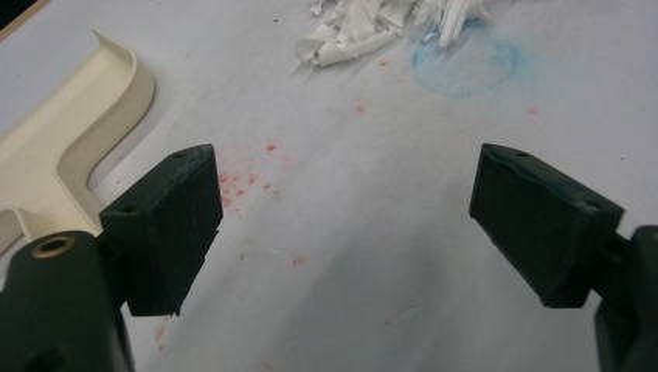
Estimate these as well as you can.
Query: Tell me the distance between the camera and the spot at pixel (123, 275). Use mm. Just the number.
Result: 70
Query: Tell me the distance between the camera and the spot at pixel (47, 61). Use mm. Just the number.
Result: 268
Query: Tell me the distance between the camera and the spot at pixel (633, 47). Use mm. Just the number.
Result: 134
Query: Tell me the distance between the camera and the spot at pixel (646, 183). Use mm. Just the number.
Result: 110
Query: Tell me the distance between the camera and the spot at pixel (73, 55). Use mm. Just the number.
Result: 261
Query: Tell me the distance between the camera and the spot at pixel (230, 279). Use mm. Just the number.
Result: 134
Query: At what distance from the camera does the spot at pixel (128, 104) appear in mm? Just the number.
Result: 186
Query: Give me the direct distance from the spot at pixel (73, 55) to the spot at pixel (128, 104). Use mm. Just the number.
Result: 129
